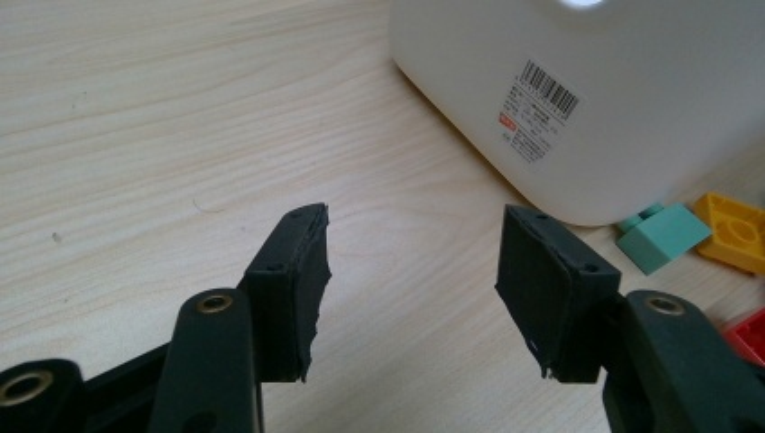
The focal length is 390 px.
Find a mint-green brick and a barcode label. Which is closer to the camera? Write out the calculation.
Mint-green brick: pixel (664, 230), depth ~ 16.8 cm
Barcode label: pixel (553, 94), depth ~ 13.9 cm
Compare the depths: 13.9 < 16.8
Closer to the camera: barcode label
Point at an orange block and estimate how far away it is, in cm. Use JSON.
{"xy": [735, 246], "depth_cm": 17.5}
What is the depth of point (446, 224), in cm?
17.5
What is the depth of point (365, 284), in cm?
15.4
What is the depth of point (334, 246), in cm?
16.3
